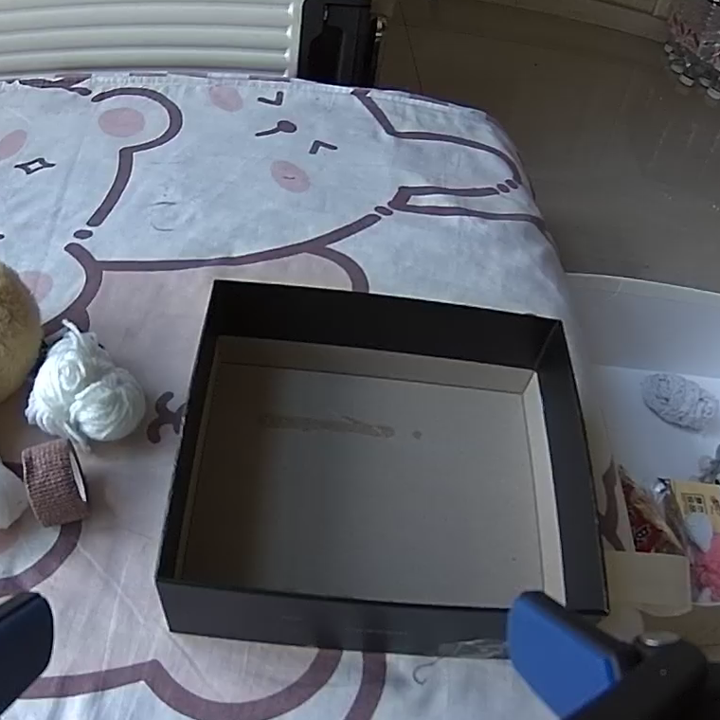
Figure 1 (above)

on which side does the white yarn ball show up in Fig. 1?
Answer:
Left
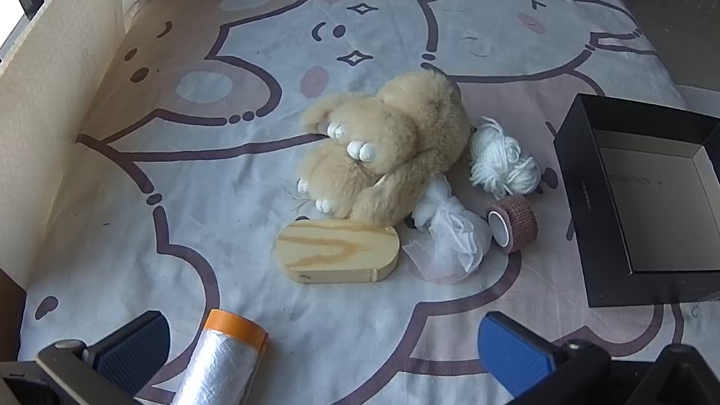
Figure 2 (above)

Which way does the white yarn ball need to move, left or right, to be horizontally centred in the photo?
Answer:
Left
